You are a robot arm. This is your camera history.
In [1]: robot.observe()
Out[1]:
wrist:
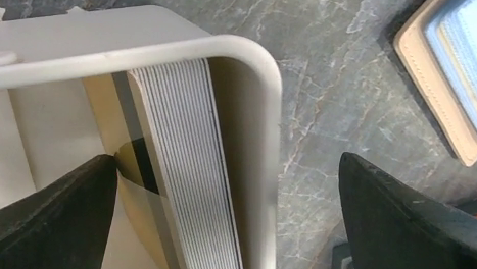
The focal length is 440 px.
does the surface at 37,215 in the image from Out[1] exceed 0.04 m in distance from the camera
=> yes
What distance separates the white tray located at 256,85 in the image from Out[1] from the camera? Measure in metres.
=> 0.107
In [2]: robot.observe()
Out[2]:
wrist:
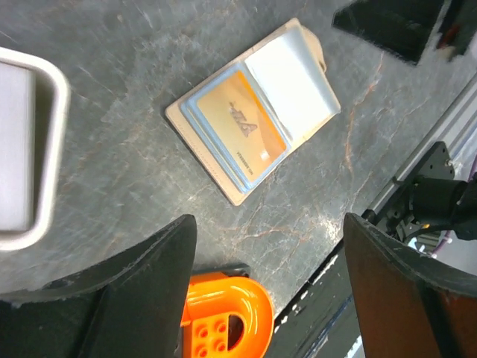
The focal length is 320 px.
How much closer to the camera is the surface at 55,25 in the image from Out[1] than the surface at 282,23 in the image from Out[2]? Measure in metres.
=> 0.190
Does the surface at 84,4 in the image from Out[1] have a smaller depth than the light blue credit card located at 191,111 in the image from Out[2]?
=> yes
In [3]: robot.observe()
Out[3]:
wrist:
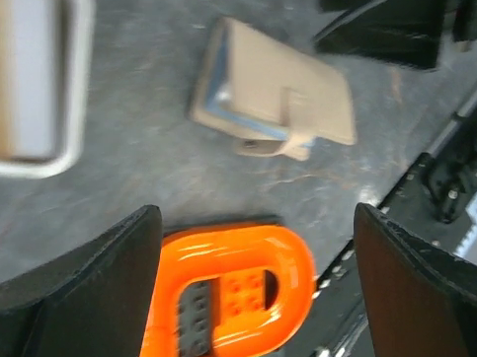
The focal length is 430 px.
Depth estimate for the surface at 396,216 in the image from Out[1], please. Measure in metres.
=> 0.098
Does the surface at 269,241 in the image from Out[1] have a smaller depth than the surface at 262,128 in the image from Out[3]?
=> yes
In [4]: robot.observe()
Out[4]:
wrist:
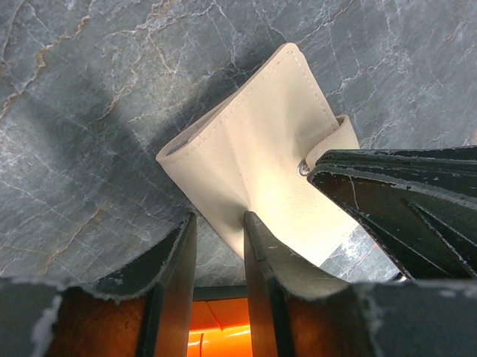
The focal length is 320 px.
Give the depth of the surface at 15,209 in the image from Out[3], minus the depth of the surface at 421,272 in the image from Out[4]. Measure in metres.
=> 0.133
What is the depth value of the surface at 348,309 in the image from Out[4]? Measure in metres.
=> 0.035
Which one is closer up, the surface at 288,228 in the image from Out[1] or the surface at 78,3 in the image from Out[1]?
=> surface at 78,3 in the image from Out[1]
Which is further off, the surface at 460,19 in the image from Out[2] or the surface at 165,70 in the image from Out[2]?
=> surface at 165,70 in the image from Out[2]
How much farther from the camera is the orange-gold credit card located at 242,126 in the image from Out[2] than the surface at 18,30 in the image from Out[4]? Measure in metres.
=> 0.182
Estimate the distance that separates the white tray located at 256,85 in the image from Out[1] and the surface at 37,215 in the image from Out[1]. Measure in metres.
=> 0.056
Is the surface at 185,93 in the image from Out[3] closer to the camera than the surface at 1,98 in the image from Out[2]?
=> no
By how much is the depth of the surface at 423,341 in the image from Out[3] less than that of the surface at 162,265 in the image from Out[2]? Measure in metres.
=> 0.020
